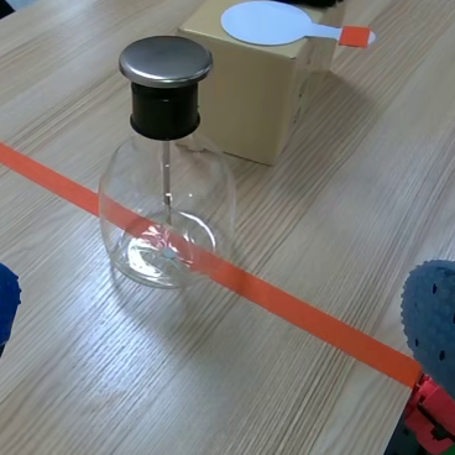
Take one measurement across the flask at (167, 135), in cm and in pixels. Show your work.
Actual size ≈ 15.8 cm
Opposite edges: (167, 36), (167, 287)
Size in pixels = 287 - 36 = 251 px
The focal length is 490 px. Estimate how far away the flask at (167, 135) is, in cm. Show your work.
Depth = focal length · actual size / size in pixels = 490 · 15.8 / 251 = 30.8 cm
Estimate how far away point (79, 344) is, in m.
0.323
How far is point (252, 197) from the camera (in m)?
0.402
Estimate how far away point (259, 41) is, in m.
0.354
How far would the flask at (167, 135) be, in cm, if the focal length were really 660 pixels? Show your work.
Depth = focal length · actual size / size in pixels = 660 · 15.8 / 251 = 41.5 cm
